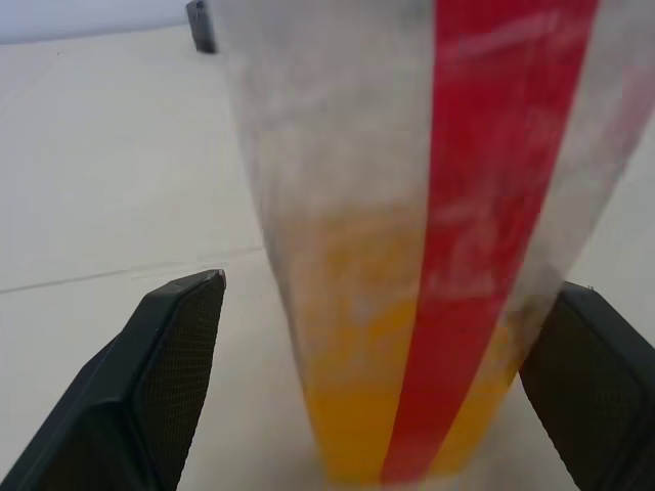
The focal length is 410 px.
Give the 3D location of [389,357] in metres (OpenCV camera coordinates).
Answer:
(0.011, 0.018, 0.067)

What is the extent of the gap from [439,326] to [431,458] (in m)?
0.04

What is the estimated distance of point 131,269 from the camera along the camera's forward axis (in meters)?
0.18

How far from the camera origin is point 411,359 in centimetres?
6.7

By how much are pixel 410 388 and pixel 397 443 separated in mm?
15

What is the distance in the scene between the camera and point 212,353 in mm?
87

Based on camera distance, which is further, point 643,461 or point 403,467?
point 403,467

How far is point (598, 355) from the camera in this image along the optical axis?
0.07 metres

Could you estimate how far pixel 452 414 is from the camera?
0.07m

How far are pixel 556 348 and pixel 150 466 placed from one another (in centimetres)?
7.1

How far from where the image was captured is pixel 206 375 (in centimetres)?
8.3

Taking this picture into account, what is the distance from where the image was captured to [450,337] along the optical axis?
0.221ft

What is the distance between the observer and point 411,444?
0.08 m

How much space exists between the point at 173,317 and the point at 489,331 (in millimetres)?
55

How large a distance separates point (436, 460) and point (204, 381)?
5.2 centimetres

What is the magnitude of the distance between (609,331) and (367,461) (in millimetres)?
52

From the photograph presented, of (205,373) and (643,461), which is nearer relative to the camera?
(643,461)

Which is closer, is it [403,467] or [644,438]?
[644,438]

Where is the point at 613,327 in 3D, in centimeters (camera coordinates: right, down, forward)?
(4.8, 1.3, 6.6)

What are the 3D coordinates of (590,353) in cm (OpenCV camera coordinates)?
(4.4, 1.8, 6.7)

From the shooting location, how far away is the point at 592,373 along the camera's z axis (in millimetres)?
66
